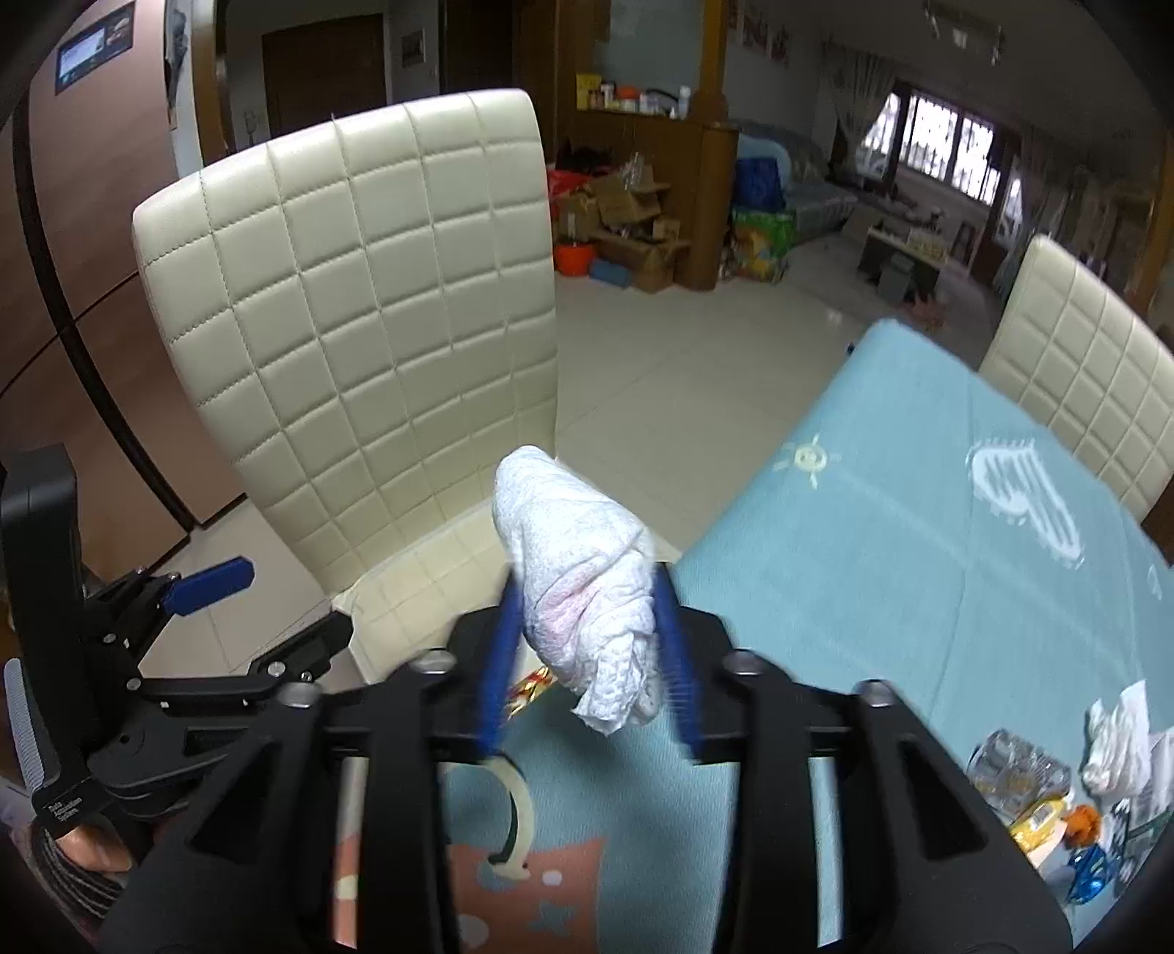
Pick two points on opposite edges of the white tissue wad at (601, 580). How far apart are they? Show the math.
Actual size ≈ 3.3 cm
Endpoints: (522, 602), (653, 567)
Size in the image = sqrt((653 - 522)^2 + (602 - 567)^2) = 136 px
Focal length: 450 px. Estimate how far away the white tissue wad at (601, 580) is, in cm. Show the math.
Distance = focal length * actual size / size in the image = 450 * 3.3 / 136 = 10.9 cm
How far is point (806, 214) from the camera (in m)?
2.56
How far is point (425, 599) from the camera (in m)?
0.52
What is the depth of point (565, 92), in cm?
173.8
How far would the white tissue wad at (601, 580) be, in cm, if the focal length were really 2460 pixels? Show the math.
Distance = focal length * actual size / size in the image = 2460 * 3.3 / 136 = 59.7 cm
